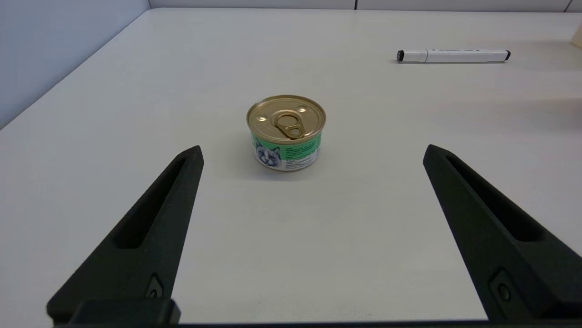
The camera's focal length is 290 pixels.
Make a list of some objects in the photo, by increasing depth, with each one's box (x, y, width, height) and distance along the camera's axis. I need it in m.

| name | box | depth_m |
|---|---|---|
| cat food can | [247, 95, 79, 76] | 0.235 |
| white marker pen | [397, 49, 114, 14] | 0.391 |

